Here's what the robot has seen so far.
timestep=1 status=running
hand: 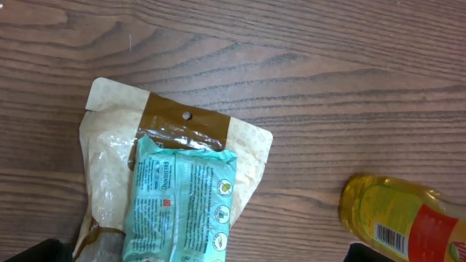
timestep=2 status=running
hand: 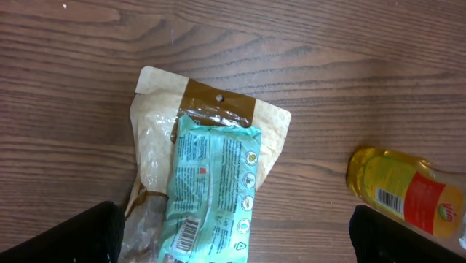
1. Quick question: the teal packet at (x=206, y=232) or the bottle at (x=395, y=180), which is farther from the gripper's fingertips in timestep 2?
the bottle
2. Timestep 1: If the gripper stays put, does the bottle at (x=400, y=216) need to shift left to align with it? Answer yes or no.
yes
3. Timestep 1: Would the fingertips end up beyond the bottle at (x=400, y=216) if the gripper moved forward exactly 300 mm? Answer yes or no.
yes
